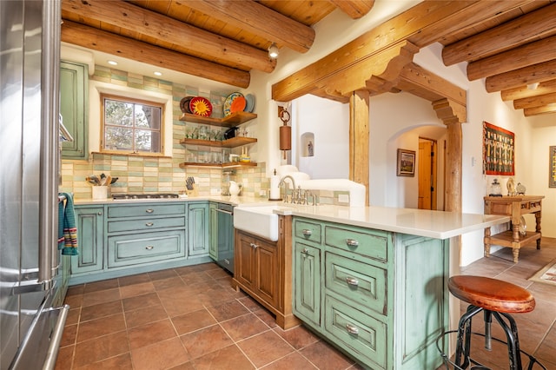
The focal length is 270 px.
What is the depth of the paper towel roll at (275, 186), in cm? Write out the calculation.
Edge pixels: (275, 175), (274, 200)
Real size ≈ 30.3 cm
Apparent size = √((275 − 274)² + (200 − 175)²) = 25 px
Depth = focal length × real size / apparent size = 270 × 30.3 / 25 = 327.2 cm
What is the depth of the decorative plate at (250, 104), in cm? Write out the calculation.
Edge pixels: (250, 93), (250, 112)
Real size ≈ 27.3 cm
Apparent size = 112 − 93 = 19 px
Depth = focal length × real size / apparent size = 270 × 27.3 / 19 = 387.9 cm
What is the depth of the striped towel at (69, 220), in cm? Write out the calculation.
Edge pixels: (68, 193), (67, 255)
Real size ≈ 38.3 cm
Apparent size = √((68 − 67)² + (255 − 193)²) = 62 px
Depth = focal length × real size / apparent size = 270 × 38.3 / 62 = 166.8 cm
